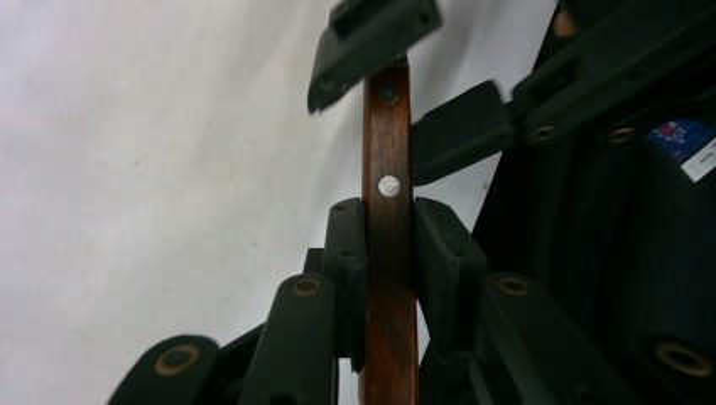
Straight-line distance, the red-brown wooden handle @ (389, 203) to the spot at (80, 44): 5.5 inches.
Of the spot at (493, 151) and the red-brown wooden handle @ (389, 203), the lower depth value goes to the red-brown wooden handle @ (389, 203).
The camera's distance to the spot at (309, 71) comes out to 6.2 inches.
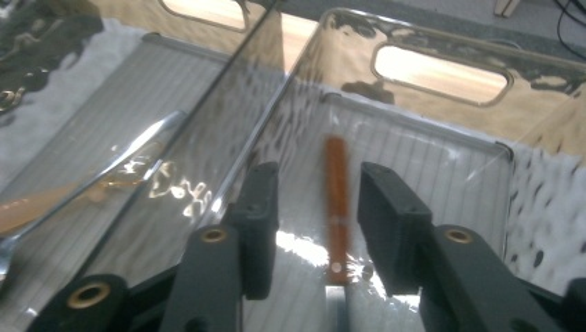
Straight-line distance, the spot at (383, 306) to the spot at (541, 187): 4.5 inches.
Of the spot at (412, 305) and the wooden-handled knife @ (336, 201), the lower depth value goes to the spot at (412, 305).
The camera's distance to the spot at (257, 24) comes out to 7.2 inches.
